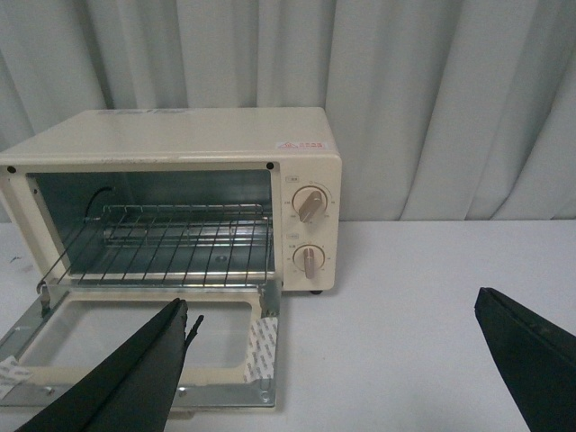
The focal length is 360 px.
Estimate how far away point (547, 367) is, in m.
0.076
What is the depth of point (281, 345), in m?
0.405
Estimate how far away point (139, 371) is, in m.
0.074
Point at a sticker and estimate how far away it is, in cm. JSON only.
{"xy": [258, 368], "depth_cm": 34.5}
